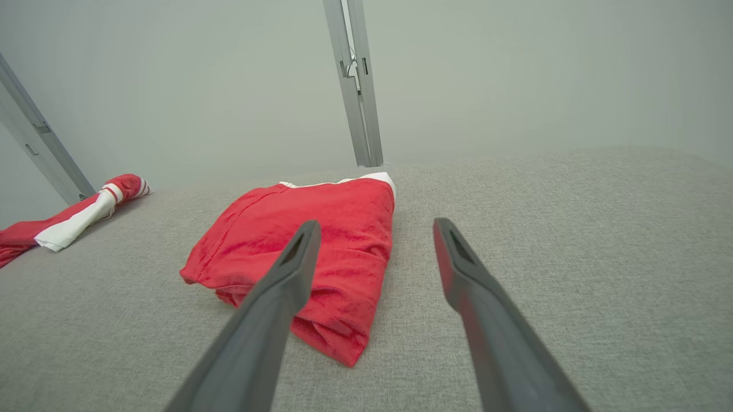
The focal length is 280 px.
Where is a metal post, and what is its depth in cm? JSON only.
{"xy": [353, 103], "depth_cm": 70.6}
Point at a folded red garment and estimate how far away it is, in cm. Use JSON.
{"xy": [258, 234], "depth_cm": 24.2}
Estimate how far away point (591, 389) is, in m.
0.157
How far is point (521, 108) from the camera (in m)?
0.655
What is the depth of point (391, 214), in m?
0.274
